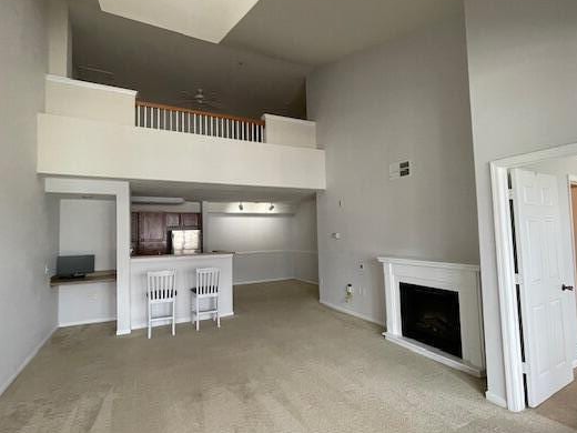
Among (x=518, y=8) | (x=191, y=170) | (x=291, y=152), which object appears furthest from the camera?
(x=291, y=152)

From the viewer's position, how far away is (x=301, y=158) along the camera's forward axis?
236 inches

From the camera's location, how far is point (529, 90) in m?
2.56

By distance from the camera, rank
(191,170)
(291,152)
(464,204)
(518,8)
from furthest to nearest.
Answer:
(291,152) > (191,170) > (464,204) > (518,8)

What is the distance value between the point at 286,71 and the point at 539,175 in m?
5.15

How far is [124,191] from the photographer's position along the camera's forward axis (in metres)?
4.75

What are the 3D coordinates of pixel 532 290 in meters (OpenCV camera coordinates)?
(2.19, 0.66, 2.80)

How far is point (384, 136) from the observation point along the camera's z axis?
16.0 feet

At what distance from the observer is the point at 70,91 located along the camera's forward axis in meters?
4.39

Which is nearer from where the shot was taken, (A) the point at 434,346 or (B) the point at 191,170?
(A) the point at 434,346

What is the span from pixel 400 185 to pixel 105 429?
14.4 ft

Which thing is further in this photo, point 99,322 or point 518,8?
point 99,322

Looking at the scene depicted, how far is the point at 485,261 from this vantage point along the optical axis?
291cm

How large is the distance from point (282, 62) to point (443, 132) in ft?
11.9

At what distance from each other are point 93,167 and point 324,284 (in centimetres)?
457

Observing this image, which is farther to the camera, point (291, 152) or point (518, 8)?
point (291, 152)

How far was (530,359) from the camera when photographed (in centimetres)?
271

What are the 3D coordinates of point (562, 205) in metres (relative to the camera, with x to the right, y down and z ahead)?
(2.97, -0.12, 3.38)

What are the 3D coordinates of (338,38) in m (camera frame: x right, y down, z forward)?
(0.79, -2.82, 4.83)

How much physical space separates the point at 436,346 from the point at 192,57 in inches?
254

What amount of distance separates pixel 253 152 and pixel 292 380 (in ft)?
12.4

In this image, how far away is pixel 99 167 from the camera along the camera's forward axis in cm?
434

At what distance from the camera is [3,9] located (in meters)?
3.03
